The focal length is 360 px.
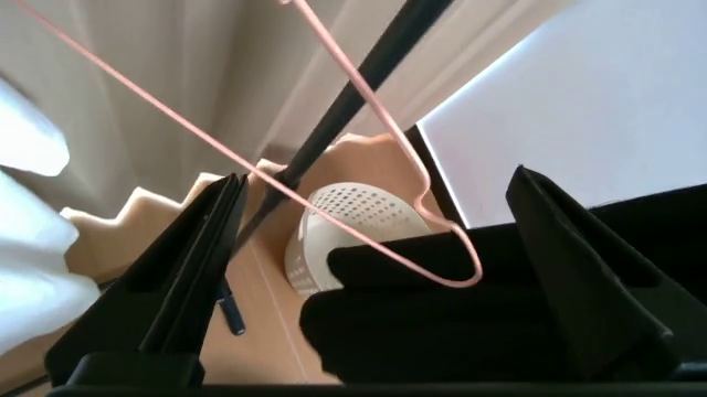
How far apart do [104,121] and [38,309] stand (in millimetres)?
339

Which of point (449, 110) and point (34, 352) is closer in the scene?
point (34, 352)

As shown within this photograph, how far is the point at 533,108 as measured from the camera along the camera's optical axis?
1.15m

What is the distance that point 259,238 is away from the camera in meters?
1.22

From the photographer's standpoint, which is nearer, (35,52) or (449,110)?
(35,52)

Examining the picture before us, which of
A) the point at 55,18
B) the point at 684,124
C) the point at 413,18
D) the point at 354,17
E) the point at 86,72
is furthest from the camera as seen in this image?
the point at 684,124

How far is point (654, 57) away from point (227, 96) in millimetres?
1032

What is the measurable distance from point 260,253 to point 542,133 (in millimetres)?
995

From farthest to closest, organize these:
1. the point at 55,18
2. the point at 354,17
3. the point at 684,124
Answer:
the point at 684,124, the point at 354,17, the point at 55,18

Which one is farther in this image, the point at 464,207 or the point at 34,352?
the point at 464,207

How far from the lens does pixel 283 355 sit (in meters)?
1.13

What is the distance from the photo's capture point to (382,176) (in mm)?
1522

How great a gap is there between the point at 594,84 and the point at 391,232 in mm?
731

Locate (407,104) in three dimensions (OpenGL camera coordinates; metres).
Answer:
(0.183, 0.345, -1.290)

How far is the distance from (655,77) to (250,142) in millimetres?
1052

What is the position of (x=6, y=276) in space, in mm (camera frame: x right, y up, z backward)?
(-416, -90, -418)

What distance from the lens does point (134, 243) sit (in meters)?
1.05

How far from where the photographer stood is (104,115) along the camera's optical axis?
25.63 inches

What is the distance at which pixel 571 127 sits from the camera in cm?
106.8

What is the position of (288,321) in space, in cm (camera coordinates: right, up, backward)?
(-22.0, -39.7, -117.5)

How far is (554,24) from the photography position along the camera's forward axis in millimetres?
1048

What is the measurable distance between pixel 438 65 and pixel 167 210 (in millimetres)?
944

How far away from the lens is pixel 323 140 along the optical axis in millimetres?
312
